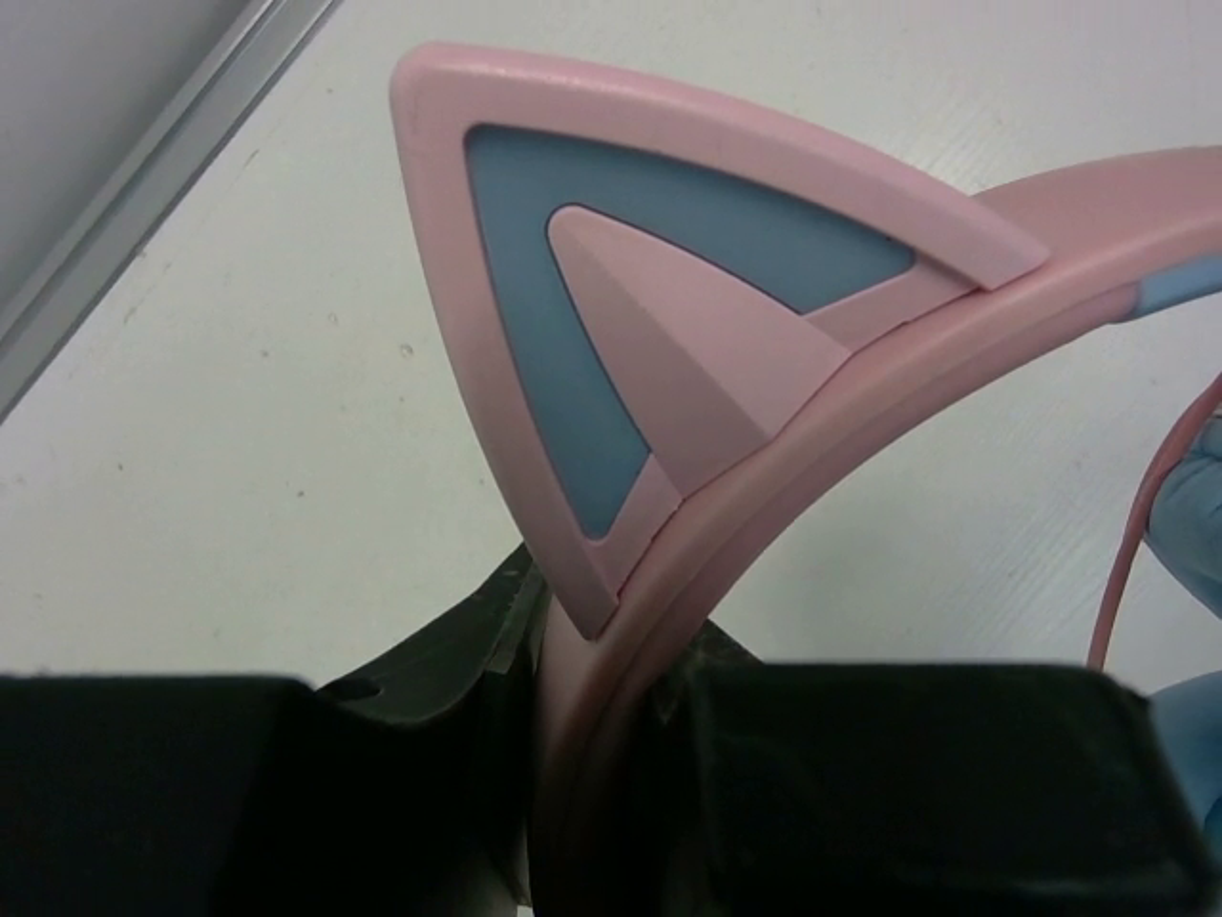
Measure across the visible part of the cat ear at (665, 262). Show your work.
Physical size ≈ 3.9 cm
Edges: (488, 50), (792, 415)
Size in pixels = √((792 - 488)² + (415 - 50)²) = 475 px
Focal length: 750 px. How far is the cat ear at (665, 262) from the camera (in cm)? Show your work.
Depth = focal length × physical size / size in pixels = 750 × 3.9 / 475 = 6.2 cm
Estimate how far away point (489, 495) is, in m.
0.398
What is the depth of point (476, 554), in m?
0.398
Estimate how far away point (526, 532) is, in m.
0.072
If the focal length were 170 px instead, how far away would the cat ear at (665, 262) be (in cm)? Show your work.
Depth = focal length × physical size / size in pixels = 170 × 3.9 / 475 = 1.4 cm
